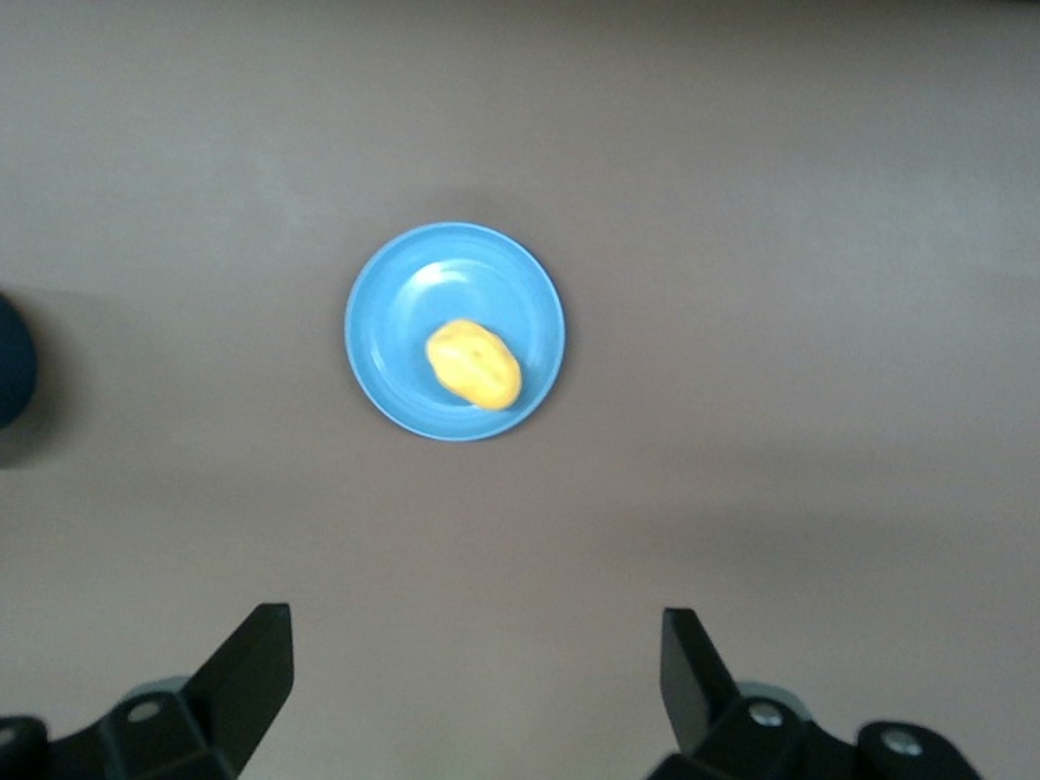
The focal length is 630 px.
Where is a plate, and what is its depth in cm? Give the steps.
Pixel: (390, 309)
Endpoints: (345, 332), (566, 332)
Apparent size = 566 − 345 = 221 px
Actual size ≈ 20.3 cm
Depth = focal length × actual size ÷ apparent size = 630 × 20.3 ÷ 221 = 57.9 cm
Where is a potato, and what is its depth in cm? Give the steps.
Pixel: (473, 363)
Endpoints: (431, 335), (519, 394)
Apparent size = √((519 − 431)² + (394 − 335)²) = 106 px
Actual size ≈ 9.3 cm
Depth = focal length × actual size ÷ apparent size = 630 × 9.3 ÷ 106 = 55.3 cm
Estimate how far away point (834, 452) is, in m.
0.612
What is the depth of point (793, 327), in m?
0.594
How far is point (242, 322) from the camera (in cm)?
59.9
